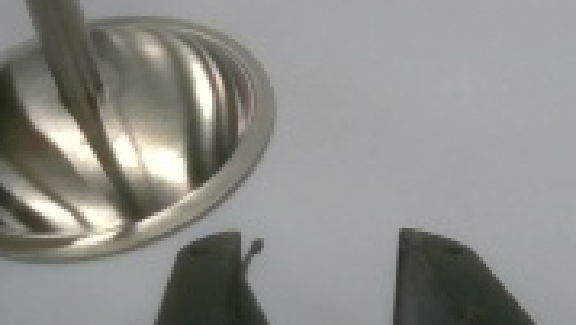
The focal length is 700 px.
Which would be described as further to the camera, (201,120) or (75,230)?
(201,120)

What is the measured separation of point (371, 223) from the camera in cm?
24.5

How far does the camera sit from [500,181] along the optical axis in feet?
0.835

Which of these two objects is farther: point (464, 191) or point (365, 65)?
point (365, 65)

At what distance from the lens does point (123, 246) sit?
0.802 ft

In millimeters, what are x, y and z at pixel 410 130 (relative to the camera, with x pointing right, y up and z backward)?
(47, 12, -276)

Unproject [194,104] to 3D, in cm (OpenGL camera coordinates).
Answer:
(-3.9, 2.3, -29.0)

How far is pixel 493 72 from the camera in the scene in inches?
11.67

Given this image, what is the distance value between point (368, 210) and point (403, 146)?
1.37 inches

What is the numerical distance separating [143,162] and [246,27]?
0.315 ft

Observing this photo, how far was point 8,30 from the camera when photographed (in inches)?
13.68

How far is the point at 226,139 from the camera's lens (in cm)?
27.5

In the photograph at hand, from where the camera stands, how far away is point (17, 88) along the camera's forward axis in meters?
0.299

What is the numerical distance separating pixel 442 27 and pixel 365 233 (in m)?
0.122

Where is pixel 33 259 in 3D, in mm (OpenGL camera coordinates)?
(-91, -35, -244)

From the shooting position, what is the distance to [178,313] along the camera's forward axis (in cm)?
8.0

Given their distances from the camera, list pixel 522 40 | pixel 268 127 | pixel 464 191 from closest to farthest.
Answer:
pixel 464 191, pixel 268 127, pixel 522 40

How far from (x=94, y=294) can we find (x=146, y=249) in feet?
0.080

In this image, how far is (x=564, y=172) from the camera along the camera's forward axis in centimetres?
25.5

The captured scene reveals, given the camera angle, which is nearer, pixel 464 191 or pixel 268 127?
pixel 464 191

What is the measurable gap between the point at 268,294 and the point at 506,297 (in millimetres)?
152

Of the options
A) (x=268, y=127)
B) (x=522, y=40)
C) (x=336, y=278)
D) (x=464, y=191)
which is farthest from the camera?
(x=522, y=40)

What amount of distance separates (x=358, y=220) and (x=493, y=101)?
0.264 ft
